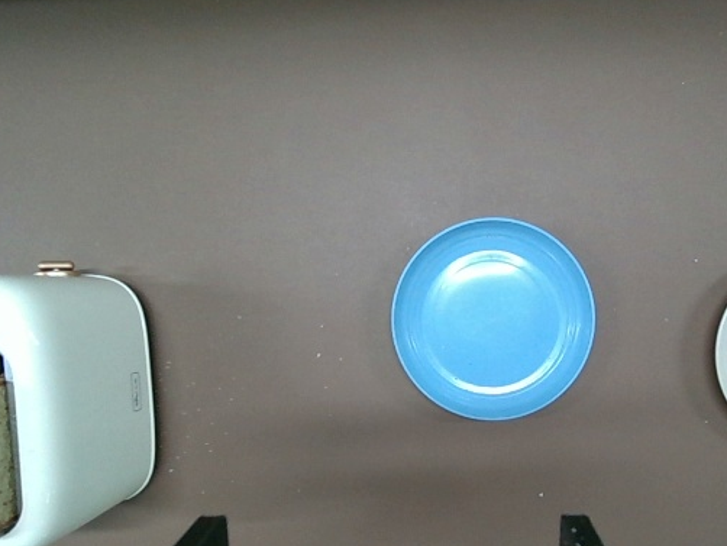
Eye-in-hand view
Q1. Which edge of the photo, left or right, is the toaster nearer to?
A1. left

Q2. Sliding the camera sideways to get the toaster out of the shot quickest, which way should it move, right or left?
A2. right

